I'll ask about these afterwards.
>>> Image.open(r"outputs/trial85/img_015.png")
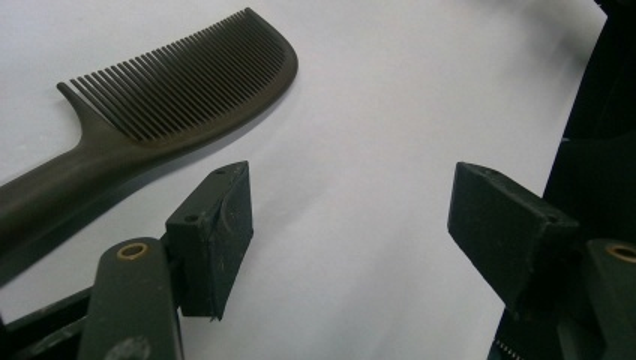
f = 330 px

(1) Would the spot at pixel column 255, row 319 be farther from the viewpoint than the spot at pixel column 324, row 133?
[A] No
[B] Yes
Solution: [A] No
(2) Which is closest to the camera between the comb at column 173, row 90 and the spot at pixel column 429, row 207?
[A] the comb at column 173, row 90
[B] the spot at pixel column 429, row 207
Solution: [A] the comb at column 173, row 90
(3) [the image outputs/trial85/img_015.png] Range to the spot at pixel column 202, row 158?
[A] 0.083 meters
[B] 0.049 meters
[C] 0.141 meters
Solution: [C] 0.141 meters
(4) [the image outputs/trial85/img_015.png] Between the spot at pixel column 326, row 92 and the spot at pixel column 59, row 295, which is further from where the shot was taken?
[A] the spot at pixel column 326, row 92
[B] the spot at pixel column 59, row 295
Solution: [A] the spot at pixel column 326, row 92
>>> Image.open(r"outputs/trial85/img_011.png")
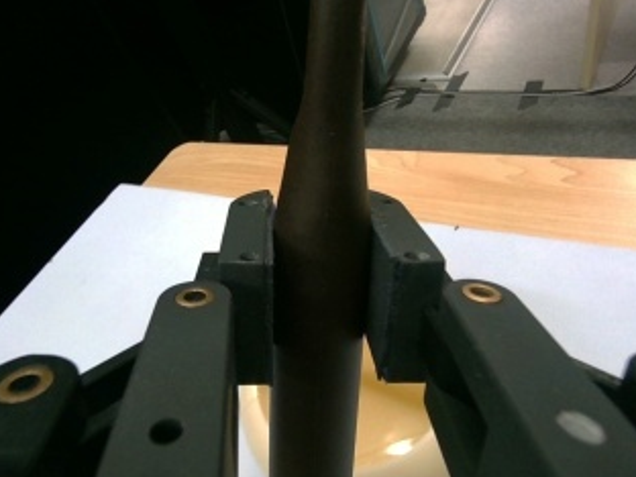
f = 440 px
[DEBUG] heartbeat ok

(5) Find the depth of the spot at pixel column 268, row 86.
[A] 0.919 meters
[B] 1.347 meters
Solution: [B] 1.347 meters
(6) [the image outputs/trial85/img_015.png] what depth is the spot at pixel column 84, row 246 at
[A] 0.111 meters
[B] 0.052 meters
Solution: [A] 0.111 meters
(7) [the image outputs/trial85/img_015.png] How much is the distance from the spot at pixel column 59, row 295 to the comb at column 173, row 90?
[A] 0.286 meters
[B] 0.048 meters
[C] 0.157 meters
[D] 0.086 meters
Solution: [D] 0.086 meters
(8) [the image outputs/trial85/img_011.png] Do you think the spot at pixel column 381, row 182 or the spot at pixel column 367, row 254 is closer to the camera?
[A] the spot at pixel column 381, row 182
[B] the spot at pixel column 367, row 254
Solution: [B] the spot at pixel column 367, row 254
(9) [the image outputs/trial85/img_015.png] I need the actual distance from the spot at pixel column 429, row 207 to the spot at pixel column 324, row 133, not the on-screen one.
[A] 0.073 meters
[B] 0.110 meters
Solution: [A] 0.073 meters
